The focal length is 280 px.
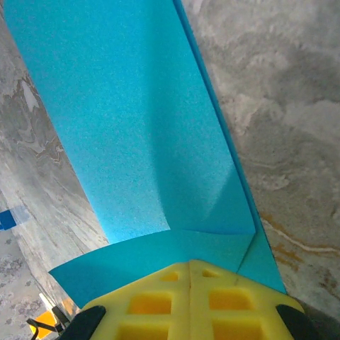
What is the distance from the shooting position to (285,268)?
0.063 metres

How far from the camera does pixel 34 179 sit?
24.0 centimetres

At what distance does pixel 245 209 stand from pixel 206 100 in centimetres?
2.7

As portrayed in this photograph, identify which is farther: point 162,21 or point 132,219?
point 132,219

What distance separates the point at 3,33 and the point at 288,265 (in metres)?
0.184

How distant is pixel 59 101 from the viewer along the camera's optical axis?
5.10 inches

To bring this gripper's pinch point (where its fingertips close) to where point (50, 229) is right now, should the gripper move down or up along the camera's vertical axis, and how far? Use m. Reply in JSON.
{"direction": "down", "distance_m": 0.023}

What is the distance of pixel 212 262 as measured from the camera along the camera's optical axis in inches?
3.31

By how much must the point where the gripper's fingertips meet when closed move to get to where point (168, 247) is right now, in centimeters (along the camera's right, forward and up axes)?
(-0.8, 0.5, 0.8)

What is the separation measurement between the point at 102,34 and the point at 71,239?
17.6cm

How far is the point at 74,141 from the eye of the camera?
0.134 m

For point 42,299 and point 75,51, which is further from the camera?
point 42,299

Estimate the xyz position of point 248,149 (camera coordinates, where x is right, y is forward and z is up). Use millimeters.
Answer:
(17, 59, 5)

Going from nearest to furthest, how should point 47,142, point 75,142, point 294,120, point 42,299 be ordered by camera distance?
point 294,120 → point 75,142 → point 47,142 → point 42,299

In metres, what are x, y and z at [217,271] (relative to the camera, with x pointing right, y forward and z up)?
(0.014, 0.081, -0.030)

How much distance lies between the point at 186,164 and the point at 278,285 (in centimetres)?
3.9

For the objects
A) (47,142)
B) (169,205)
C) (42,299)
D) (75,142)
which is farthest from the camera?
(42,299)

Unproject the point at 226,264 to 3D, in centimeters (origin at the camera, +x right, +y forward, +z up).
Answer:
(1.7, 7.9, -2.7)

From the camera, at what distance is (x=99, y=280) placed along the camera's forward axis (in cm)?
11.8

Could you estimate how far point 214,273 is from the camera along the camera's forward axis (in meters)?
0.080

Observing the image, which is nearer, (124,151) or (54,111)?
(124,151)

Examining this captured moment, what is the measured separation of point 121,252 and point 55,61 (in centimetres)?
8.3

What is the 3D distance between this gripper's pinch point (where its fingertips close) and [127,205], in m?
0.039

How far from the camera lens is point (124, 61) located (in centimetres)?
8.0

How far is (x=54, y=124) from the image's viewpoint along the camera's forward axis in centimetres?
14.7

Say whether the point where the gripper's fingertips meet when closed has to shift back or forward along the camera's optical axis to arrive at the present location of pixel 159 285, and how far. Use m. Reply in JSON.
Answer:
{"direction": "back", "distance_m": 0.019}

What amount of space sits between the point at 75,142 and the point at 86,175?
0.054 ft
